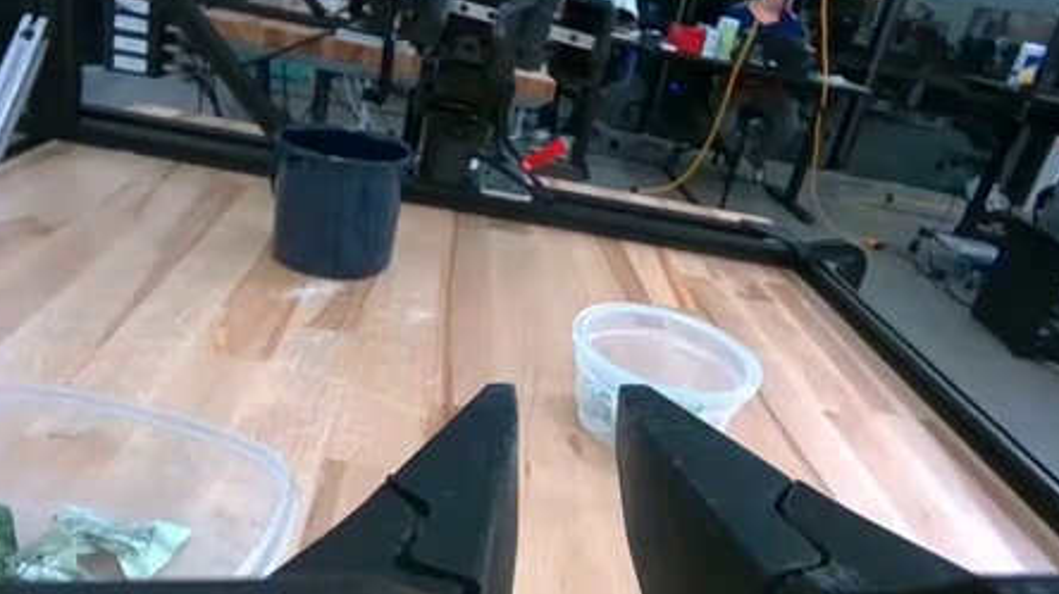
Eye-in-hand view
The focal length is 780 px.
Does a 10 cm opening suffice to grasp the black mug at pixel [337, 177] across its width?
Yes

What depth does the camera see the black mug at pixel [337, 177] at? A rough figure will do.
0.52 m

